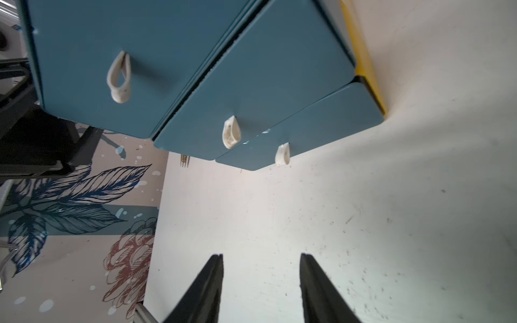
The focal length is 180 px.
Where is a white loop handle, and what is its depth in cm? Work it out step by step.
Location: (231, 131)
Edges: (225, 120), (235, 145)
Size in pixels = √((235 - 225)² + (145 - 120)²) = 27 px
Actual size ≈ 2.2 cm
Distance = focal length × actual size / size in pixels = 180 × 2.2 / 27 = 14.7 cm
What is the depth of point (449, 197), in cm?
13.0
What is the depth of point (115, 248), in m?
0.561
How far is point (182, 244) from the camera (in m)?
0.418
